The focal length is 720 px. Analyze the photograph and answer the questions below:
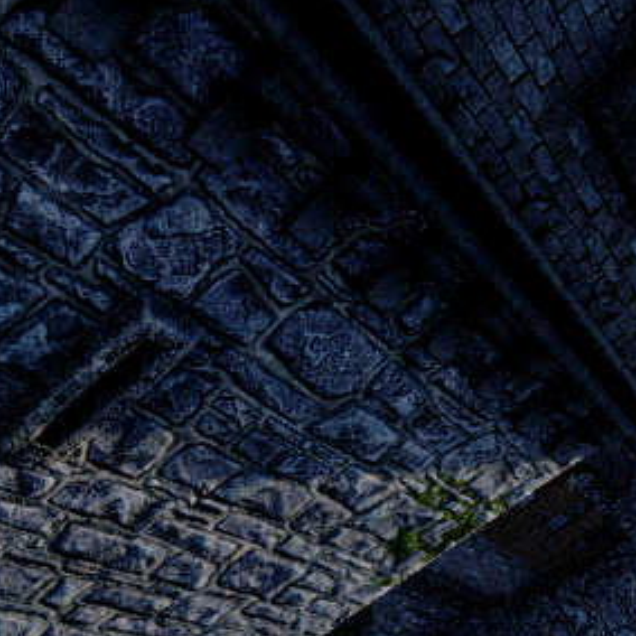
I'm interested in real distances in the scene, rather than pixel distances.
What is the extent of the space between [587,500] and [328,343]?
24103mm

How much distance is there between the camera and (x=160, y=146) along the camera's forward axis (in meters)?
4.84

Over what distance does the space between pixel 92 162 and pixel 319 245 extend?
5.47 ft

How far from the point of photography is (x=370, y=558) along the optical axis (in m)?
9.26

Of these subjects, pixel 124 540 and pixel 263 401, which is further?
pixel 124 540

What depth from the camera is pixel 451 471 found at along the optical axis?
8432 millimetres

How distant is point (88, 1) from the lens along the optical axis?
160 inches

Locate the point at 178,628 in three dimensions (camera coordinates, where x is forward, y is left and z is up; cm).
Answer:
(900, 173, -393)

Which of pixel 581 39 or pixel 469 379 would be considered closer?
pixel 581 39

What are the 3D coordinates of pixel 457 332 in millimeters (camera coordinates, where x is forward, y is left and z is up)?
(6653, -1339, -151)

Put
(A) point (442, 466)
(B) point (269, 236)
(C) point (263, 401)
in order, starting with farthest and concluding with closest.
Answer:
(A) point (442, 466)
(C) point (263, 401)
(B) point (269, 236)

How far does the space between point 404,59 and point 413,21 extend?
0.73 ft

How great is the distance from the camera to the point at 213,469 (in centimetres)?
715

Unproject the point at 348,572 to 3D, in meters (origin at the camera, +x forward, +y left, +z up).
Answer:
(9.33, -0.43, -3.39)

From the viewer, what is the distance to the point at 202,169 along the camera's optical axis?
5026mm

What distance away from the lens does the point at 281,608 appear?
943 cm

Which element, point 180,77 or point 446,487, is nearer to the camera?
point 180,77

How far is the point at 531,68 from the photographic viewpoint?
463cm

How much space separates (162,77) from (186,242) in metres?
1.23

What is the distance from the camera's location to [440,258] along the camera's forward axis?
5672mm

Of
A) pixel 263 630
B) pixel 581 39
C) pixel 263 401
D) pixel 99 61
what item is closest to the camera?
pixel 99 61

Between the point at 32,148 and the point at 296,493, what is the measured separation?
4631 mm

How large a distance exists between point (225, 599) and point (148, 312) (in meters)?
4.88
